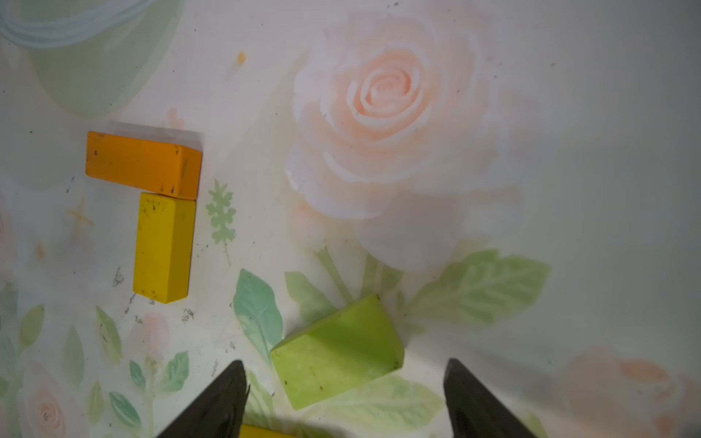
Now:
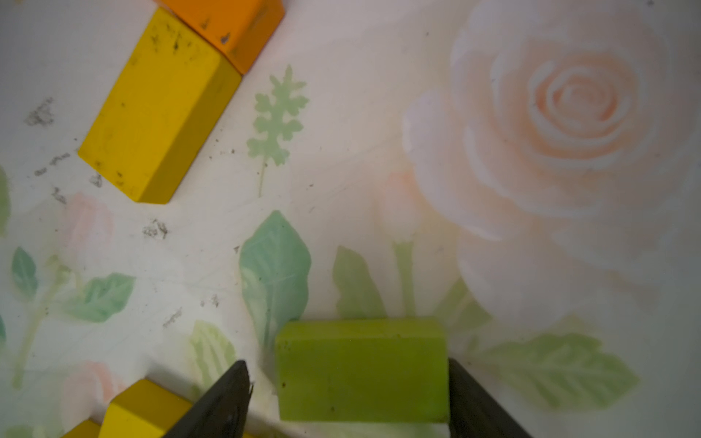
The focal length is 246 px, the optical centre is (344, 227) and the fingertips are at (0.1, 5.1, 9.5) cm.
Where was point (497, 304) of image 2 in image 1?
[402, 259]
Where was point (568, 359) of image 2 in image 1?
[479, 276]
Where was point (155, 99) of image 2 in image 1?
[155, 241]
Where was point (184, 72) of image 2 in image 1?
[162, 218]
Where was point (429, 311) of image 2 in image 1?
[359, 288]
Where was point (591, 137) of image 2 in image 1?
[405, 108]
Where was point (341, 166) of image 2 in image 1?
[265, 221]
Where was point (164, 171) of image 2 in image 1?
[173, 277]
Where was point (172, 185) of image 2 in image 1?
[184, 283]
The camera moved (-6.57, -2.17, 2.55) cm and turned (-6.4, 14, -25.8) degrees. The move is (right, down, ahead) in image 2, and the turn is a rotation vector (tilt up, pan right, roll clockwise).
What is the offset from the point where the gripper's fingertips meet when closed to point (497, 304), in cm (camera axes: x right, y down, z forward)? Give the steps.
Same point in image 1: (402, 259)
Lens distortion: small
Corrected for the turn = (402, 259) rotated by (6.4, -14, 25.8) degrees = (330, 240)
Shift in x = 330 − 497 = -167 px
Pixels from centre = 330 − 344 = -14 px
Depth = (focal length × move right − pixels from centre × move ahead) / shift = (246 × (-6.57) − (-14) × 2.55) / (-167) = (-1616.22 − (-35.7)) / (-167) = -1580.52 / (-167) = 9.5 cm
Right of the camera ≈ 5.9 cm
Down from the camera ≈ 2.8 cm
From the fingertips = (right, down, depth) − fingertips = (5.9, 2.8, 9.5) − (0.1, 5.1, 9.5) = (5.8, -2.3, 0.0) cm
Between the fingers? no
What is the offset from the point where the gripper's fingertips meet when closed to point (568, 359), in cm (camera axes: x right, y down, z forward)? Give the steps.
Same point in image 1: (479, 276)
Lens distortion: small
Corrected for the turn = (479, 276) rotated by (6.4, -14, 25.8) degrees = (384, 281)
Shift in x = 384 − 568 = -184 px
Pixels from centre = 384 − 344 = 40 px
Depth = (focal length × move right − pixels from centre × move ahead) / shift = (246 × (-6.57) − 40 × 2.55) / (-184) = (-1616.22 − 102) / (-184) = -1718.22 / (-184) = 9.3 cm
Right of the camera ≈ 8.6 cm
Down from the camera ≈ 4.7 cm
From the fingertips = (right, down, depth) − fingertips = (8.6, 4.7, 9.3) − (0.1, 5.1, 9.5) = (8.5, -0.4, -0.2) cm
Between the fingers? no
